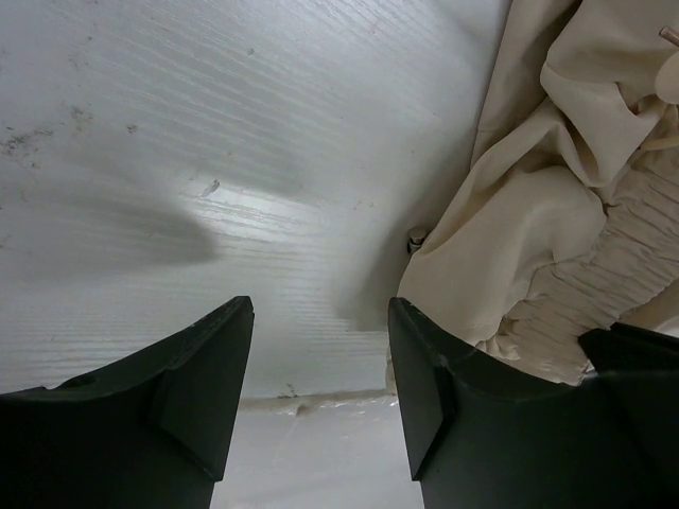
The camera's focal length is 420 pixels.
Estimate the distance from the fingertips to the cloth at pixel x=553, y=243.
10.4 centimeters
